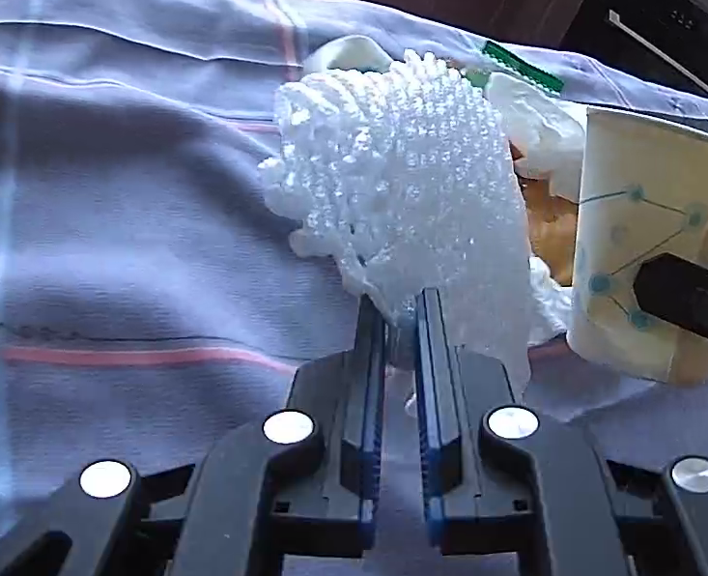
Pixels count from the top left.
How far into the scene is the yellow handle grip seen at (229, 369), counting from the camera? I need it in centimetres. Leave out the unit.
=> Can't see any yellow handle grip
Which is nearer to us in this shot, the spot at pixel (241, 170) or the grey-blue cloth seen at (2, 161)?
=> grey-blue cloth seen at (2, 161)
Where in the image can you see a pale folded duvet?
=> Not visible
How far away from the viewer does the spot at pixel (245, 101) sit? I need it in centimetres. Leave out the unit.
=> 31.2
